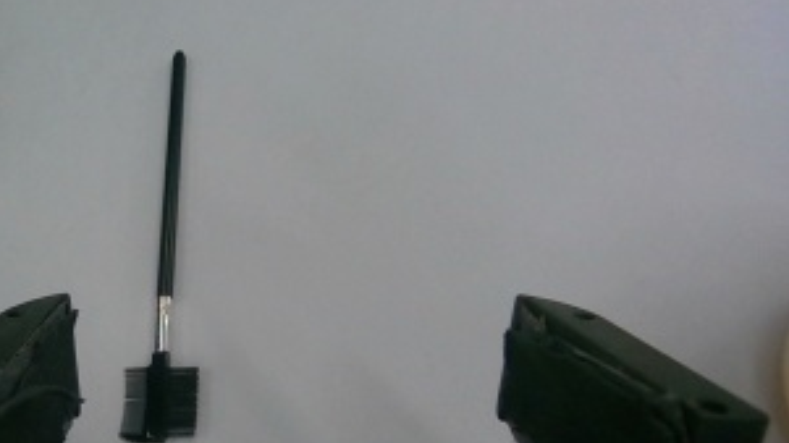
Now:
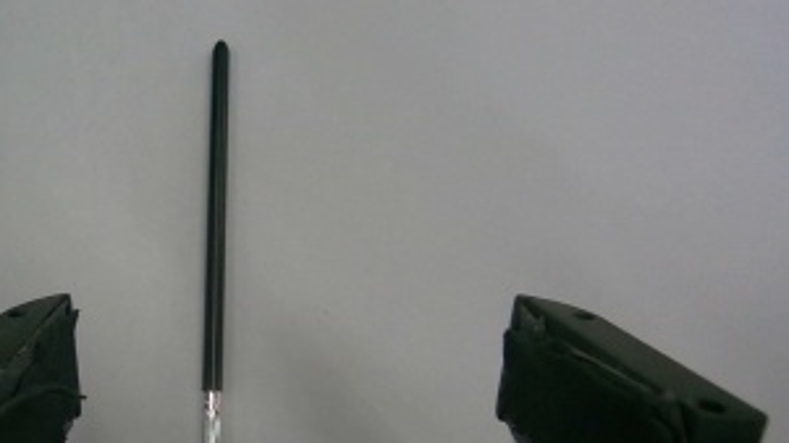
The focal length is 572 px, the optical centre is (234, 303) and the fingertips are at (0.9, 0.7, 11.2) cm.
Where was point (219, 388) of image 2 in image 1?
[170, 294]
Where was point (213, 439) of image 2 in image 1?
[163, 331]
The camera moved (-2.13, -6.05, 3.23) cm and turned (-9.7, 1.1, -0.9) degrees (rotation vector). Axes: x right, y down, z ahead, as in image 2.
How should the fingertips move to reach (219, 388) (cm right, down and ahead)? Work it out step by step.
Same point in image 1: (170, 294)
Lens distortion: small
Without the rotation = (170, 294) rotated by (9.7, -1.1, 0.9) degrees = (159, 195)
Disparity in y = 195 − 388 = -193 px
Pixels from centre = 195 − 303 = -108 px
Depth = (focal length × move down − pixels from centre × move ahead) / disparity = (572 × (-6.05) − (-108) × 3.23) / (-193) = (-3460.6 − (-348.84)) / (-193) = -3111.76 / (-193) = 16.1 cm
Right of the camera = (x − centre x) × depth / focal length = (219 − 234) × 16.1 / 572 = -0.4 cm
Down from the camera = (y − centre y) × depth / focal length = (388 − 303) × 16.1 / 572 = 2.4 cm
From the fingertips = (right, down, depth) − fingertips = (-0.4, 2.4, 16.1) − (0.9, 0.7, 11.2) = (-1.3, 1.7, 4.9) cm
Between the fingers? no
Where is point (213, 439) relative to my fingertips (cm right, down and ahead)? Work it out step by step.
Same point in image 1: (163, 331)
Lens distortion: small
Without the rotation = (163, 331) rotated by (9.7, -1.1, 0.9) degrees = (152, 233)
Disparity in y = 233 − 439 = -206 px
Pixels from centre = 233 − 303 = -70 px
Depth = (focal length × move down − pixels from centre × move ahead) / disparity = (572 × (-6.05) − (-70) × 3.23) / (-206) = (-3460.6 − (-226.1)) / (-206) = -3234.5 / (-206) = 15.7 cm
Right of the camera = (x − centre x) × depth / focal length = (213 − 234) × 15.7 / 572 = -0.6 cm
Down from the camera = (y − centre y) × depth / focal length = (439 − 303) × 15.7 / 572 = 3.7 cm
From the fingertips = (right, down, depth) − fingertips = (-0.6, 3.7, 15.7) − (0.9, 0.7, 11.2) = (-1.5, 3.0, 4.5) cm
Between the fingers? no
